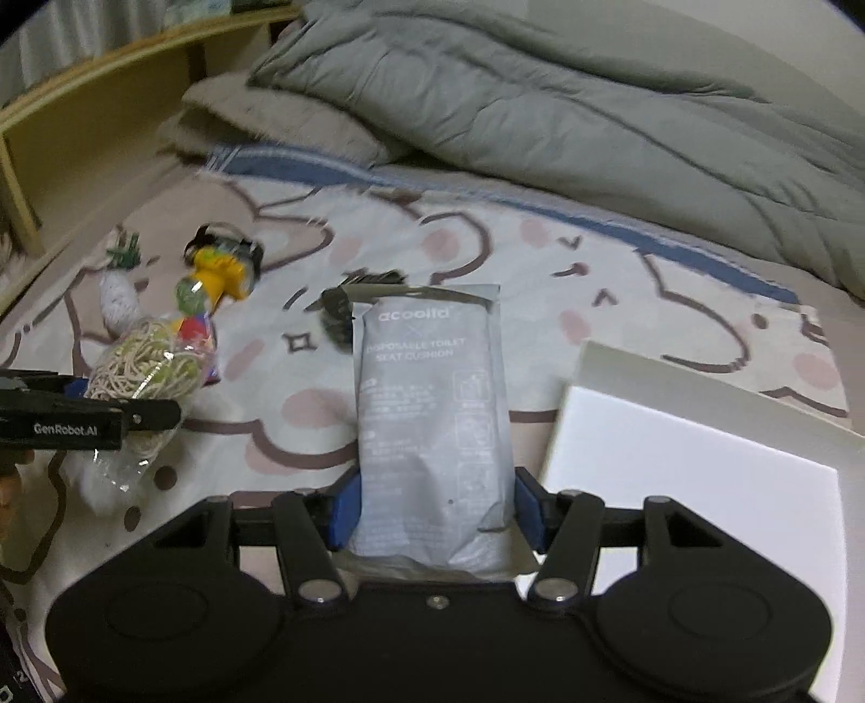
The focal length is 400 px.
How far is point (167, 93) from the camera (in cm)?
66.9
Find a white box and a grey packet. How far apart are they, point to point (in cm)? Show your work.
White box: pixel (770, 472), depth ≈ 24.9 cm
Grey packet: pixel (433, 425), depth ≈ 13.2 cm
Offset in the image plane ≈ 28.9 cm
Depth offset = 24.9 - 13.2 = 11.7 cm
Total distance = sqrt(offset in the image plane^2 + depth offset^2) = sqrt(28.9^2 + 11.7^2) = 31.2 cm
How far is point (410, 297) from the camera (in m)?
0.16
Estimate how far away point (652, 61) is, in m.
0.59
